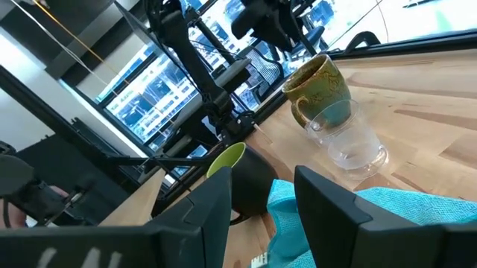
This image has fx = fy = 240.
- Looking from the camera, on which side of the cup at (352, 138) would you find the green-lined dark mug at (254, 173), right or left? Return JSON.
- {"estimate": "left"}
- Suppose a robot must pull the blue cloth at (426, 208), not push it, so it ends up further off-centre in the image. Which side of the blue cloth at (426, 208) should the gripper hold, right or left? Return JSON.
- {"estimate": "right"}
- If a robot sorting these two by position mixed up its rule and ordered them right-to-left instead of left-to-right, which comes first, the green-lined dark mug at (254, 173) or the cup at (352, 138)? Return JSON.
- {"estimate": "the cup"}
